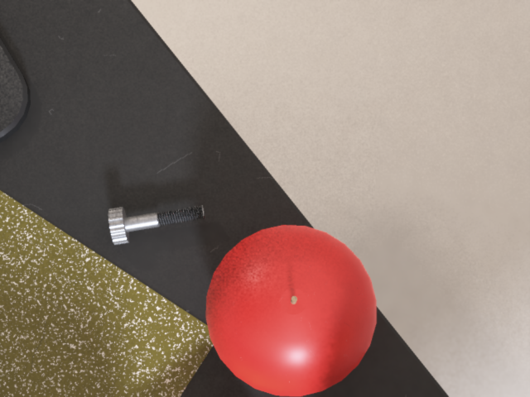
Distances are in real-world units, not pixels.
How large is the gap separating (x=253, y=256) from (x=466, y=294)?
973 millimetres

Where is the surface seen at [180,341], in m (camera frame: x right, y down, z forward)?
(-0.044, 0.074, 0.461)

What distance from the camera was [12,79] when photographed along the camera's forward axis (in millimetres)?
483

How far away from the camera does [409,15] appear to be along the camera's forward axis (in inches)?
55.88

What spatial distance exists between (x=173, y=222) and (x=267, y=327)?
0.327 ft

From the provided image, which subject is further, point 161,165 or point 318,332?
point 161,165

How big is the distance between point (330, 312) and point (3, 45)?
240 millimetres

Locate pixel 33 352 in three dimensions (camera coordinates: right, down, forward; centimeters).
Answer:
(-12.0, 8.0, 46.0)

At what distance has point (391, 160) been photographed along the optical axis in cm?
136.6

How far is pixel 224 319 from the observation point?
402 mm

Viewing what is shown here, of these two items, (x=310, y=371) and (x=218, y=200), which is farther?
(x=218, y=200)

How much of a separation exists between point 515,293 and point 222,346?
1.00 metres

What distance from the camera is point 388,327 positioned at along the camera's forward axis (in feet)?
1.52

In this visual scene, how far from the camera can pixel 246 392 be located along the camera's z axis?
456mm

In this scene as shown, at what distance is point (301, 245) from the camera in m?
0.40

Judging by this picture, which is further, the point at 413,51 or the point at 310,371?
the point at 413,51

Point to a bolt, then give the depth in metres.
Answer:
(146, 221), 0.462 metres

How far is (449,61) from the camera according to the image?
1402 millimetres
